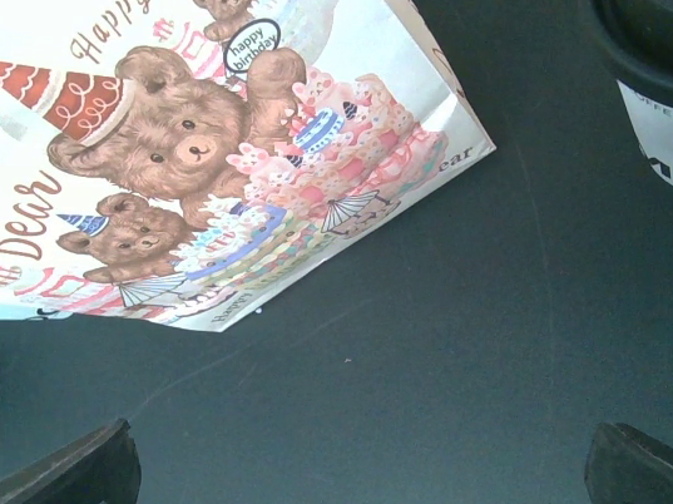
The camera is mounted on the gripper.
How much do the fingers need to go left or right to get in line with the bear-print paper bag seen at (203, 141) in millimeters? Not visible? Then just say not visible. left: 55
